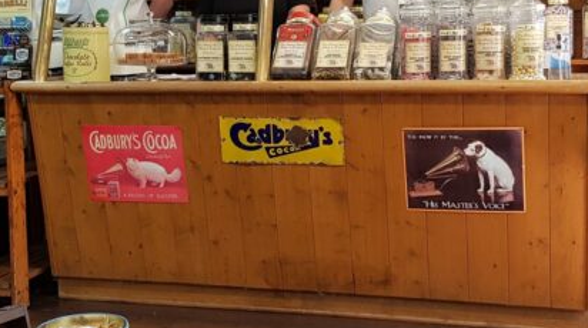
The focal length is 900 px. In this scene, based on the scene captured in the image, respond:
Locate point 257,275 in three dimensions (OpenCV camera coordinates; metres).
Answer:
(-0.14, 0.44, 3.61)

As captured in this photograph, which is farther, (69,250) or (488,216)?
(69,250)

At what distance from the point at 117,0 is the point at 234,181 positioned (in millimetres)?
1056

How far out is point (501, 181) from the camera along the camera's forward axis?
3196mm

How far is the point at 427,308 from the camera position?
136 inches

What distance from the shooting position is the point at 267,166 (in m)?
3.45

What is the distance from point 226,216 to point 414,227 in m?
0.74

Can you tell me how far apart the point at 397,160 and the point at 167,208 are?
37.9 inches

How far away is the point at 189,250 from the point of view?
12.0 ft

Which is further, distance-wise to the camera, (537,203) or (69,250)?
(69,250)

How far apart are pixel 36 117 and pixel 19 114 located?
9 cm

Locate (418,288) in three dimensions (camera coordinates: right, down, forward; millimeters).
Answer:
(468, 467, 3418)

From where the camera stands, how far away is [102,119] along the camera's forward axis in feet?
11.8

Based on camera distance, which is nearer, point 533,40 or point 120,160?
point 533,40

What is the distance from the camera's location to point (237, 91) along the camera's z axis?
3.38 m

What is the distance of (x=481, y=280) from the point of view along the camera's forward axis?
333 cm

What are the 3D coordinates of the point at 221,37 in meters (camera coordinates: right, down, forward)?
(-0.28, -0.49, 3.45)

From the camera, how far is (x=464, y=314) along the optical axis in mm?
3422

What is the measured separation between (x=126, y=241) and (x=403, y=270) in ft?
3.77

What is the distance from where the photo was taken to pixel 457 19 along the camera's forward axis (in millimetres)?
3202

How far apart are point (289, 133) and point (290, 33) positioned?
1.23 feet
